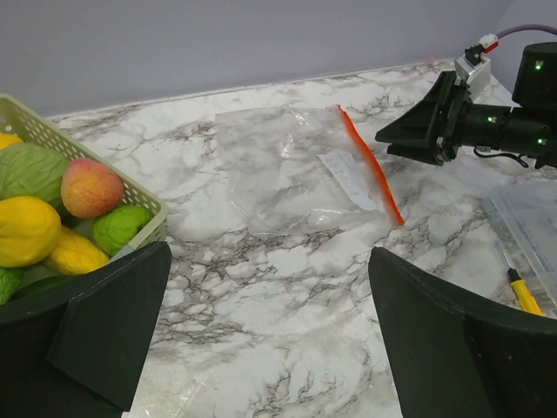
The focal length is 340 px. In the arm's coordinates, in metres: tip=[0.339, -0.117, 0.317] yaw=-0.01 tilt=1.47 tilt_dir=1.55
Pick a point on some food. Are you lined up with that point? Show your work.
Food: pixel (30, 222)
Spot straight below the gripper: (237, 370)
Error right in the image ≈ -0.220 m
Error up in the image ≈ 0.114 m
Image right, in the arm's axes = (cos(yaw), sin(yaw)) = (cos(-0.01), sin(-0.01)) = (1.000, -0.010)
Image up, in the arm's axes = (-sin(yaw), cos(yaw)) = (0.010, 1.000)
Move = error right * image right + error up * image up = -0.220 * (1.000, -0.010) + 0.114 * (0.010, 1.000) = (-0.219, 0.116) m
Goal = tip + move = (0.339, -0.117) + (-0.219, 0.116) = (0.120, -0.001) m
Length of the move = sqrt((-0.219)^2 + 0.116^2) = 0.248 m
Lined up (within 0.02 m)? 0.248 >= 0.02, so no
